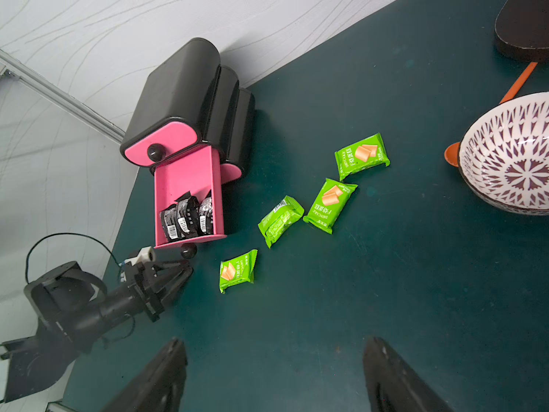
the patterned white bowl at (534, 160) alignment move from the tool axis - 273 mm right; 22 mm up.
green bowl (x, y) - Not in the image.
